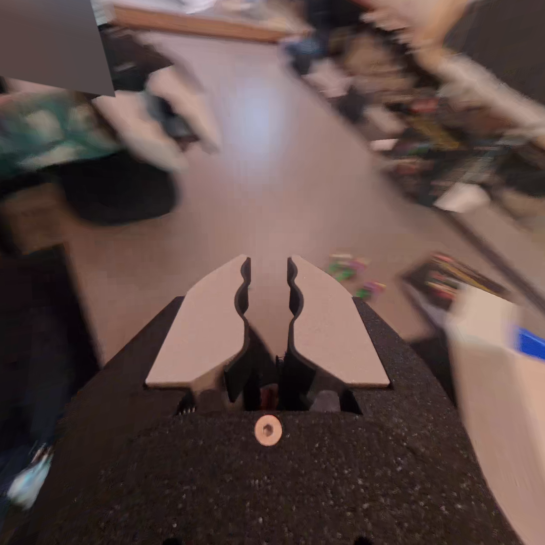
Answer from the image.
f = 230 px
The z-distance from the camera to the toy flowers at [348, 268] is 31.1 centimeters.
The difference in camera distance, the spot at pixel [357, 17] minus the spot at pixel [58, 396], is 137.1 centimeters.
Weighing the spot at pixel [348, 12] against the spot at pixel [93, 201] for camera distance, the nearer is the spot at pixel [93, 201].
The scene depth at the spot at pixel [205, 173] is 33.8 centimeters.
